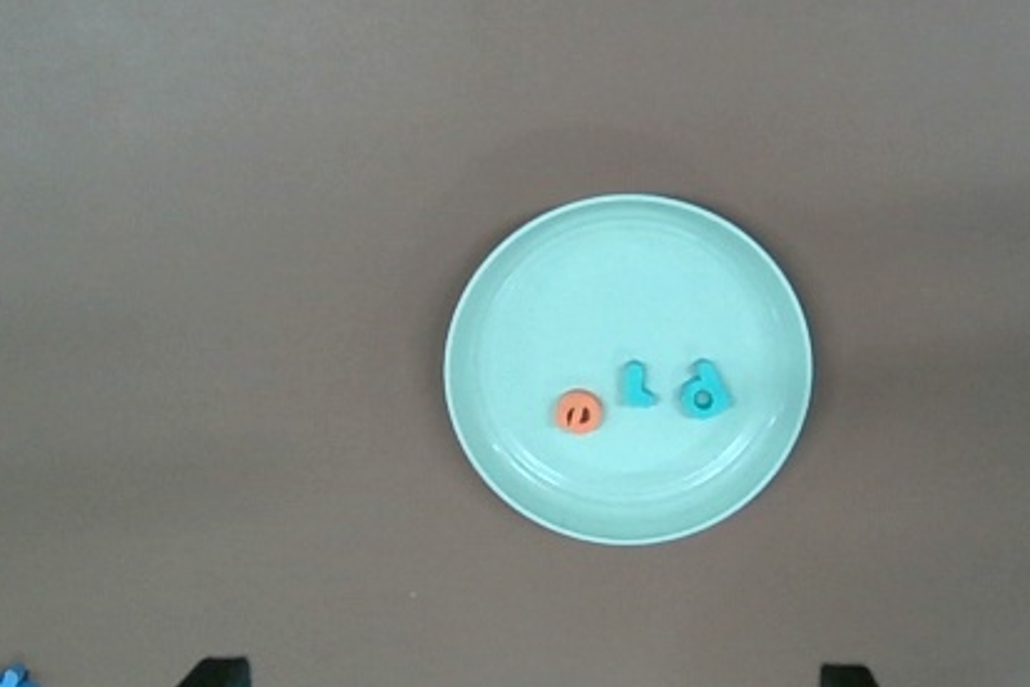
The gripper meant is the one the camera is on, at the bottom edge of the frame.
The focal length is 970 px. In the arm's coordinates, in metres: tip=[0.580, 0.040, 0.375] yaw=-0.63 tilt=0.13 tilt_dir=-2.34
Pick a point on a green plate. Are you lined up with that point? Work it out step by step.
Green plate: pixel (603, 285)
Where the gripper would land: (592, 275)
Error right in the image ≈ 0.006 m
Error up in the image ≈ -0.006 m
Image right, in the arm's axes = (cos(yaw), sin(yaw)) = (cos(-0.63), sin(-0.63)) = (0.808, -0.589)
Image up, in the arm's axes = (-sin(yaw), cos(yaw)) = (0.589, 0.808)
Move = error right × image right + error up × image up = 0.006 × (0.808, -0.589) + (-0.006) × (0.589, 0.808) = (0.001, -0.008) m
Goal = tip + move = (0.580, 0.040) + (0.001, -0.008) = (0.581, 0.032) m
Distance to move = √(0.001² + (-0.008)²) = 0.008 m
Lined up (within 0.02 m)? 0.008 < 0.02, so yes
